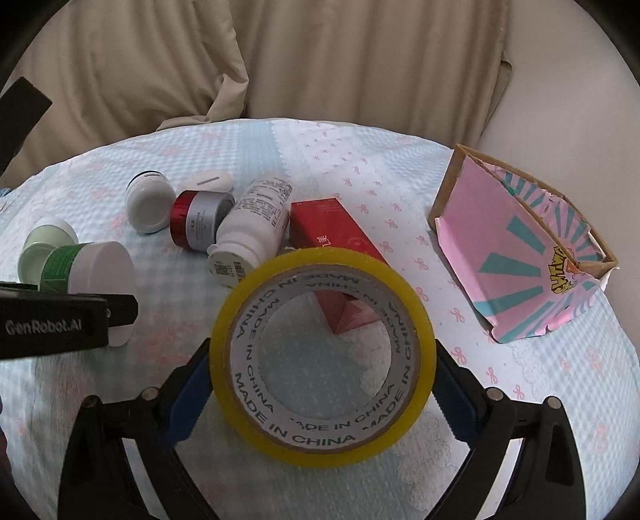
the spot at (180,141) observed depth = 0.361 meters
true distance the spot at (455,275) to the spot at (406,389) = 0.168 meters
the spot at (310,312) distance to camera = 0.168 meters
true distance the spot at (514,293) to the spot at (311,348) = 0.160 meters
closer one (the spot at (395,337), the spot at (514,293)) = The spot at (395,337)
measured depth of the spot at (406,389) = 0.087 meters
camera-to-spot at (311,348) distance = 0.149 meters
